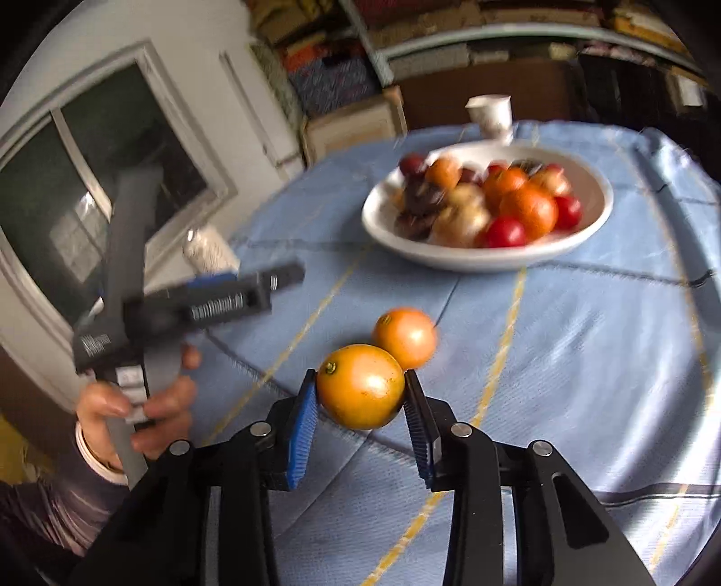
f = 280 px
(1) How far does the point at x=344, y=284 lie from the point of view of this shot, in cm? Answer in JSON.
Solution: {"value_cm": 26.2}
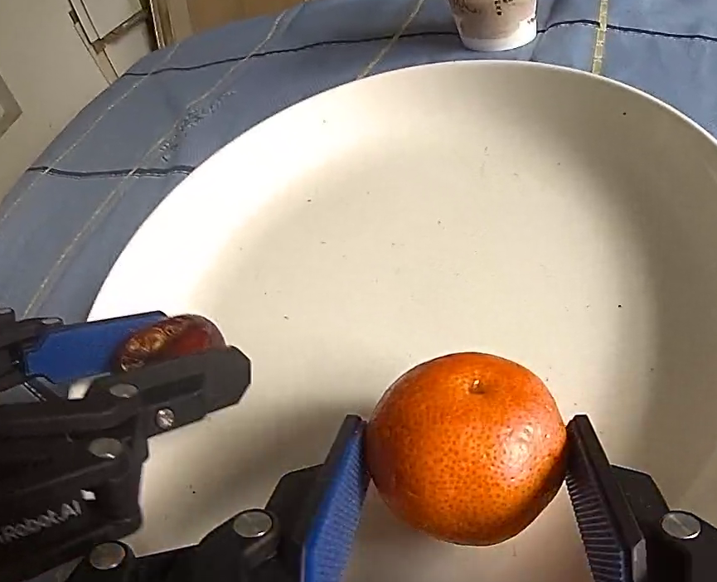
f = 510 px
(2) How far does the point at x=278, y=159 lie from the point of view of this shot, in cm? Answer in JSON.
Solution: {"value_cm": 24.4}
